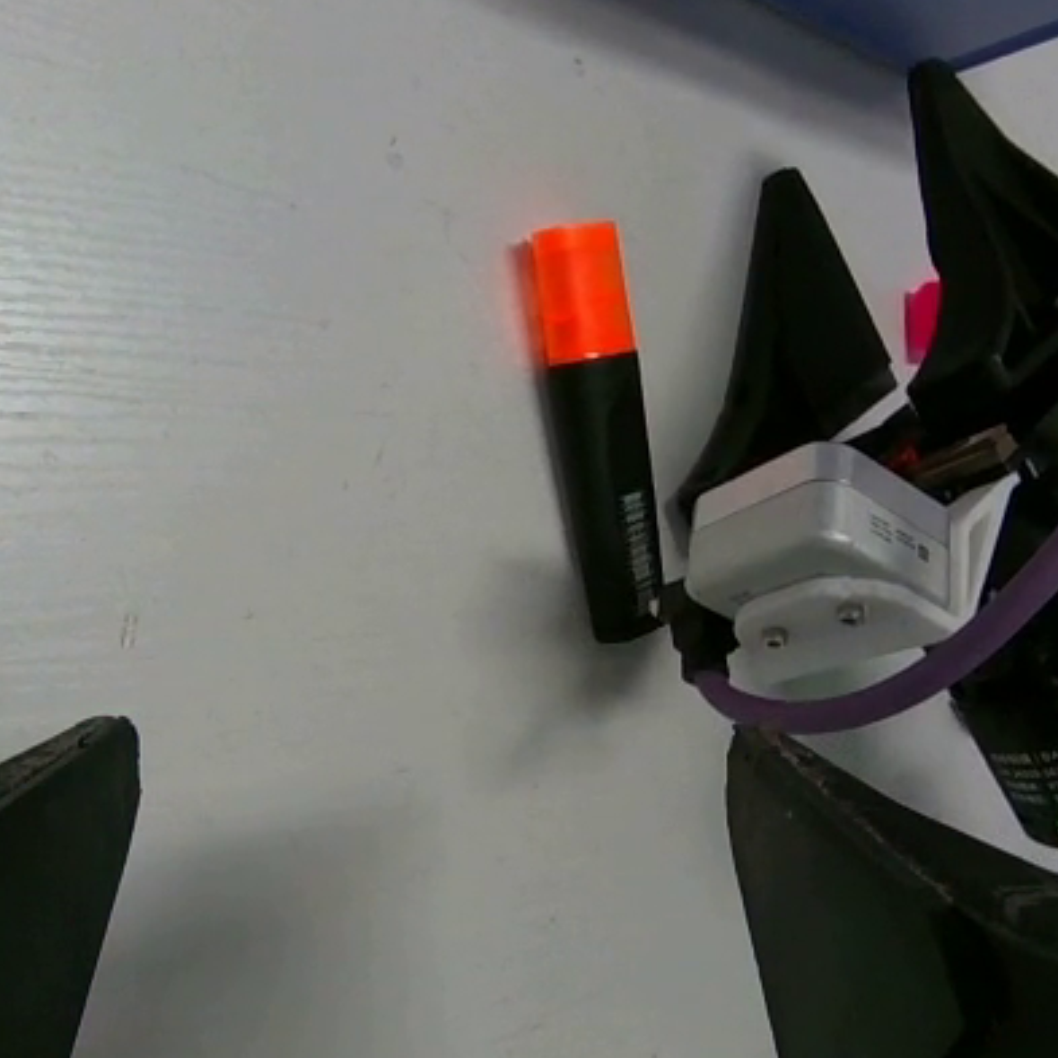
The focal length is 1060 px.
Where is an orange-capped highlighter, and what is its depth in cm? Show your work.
Pixel: (596, 399)
Edge pixels: (571, 227), (629, 638)
Size in the image = √((629 - 571)² + (638 - 227)²) = 415 px
Physical size ≈ 10.3 cm
Depth = focal length · physical size / size in the image = 1060 · 10.3 / 415 = 26.3 cm
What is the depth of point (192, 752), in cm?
21.0
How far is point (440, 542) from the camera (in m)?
0.248
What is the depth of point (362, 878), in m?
0.237
